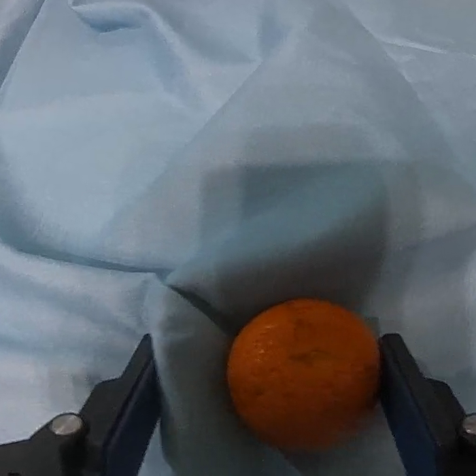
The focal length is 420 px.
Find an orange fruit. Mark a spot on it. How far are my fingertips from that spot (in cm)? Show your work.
Where the fingertips would meet: pixel (276, 346), depth ≈ 13.1 cm
Orange fruit: pixel (304, 362), depth ≈ 9.8 cm
Forward = object depth − fingertip depth = 9.8 − 13.1 = -3.3 cm
Right of the fingertips ≈ 0.7 cm
Down from the fingertips ≈ -0.4 cm
Distance = √(forward² + right² + down²) = √((-3.3)² + 0.7² + (-0.4)²) = 3.4 cm
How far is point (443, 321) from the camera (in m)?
0.131
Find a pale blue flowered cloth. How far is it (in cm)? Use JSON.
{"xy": [251, 74], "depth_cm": 15.8}
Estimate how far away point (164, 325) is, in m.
0.103
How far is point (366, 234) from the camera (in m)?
0.118
